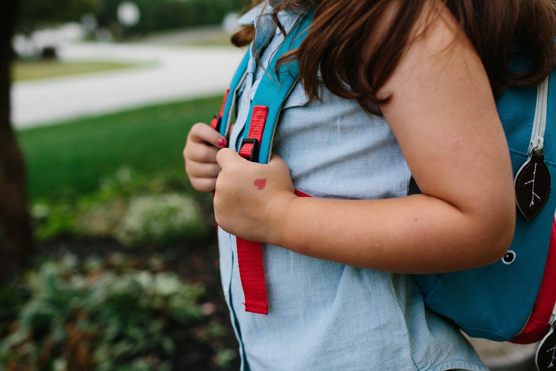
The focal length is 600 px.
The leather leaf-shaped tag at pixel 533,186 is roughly 3 cm across.
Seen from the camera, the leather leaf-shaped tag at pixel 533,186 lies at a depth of 47 cm.
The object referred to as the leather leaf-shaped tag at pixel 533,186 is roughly 5 cm long.
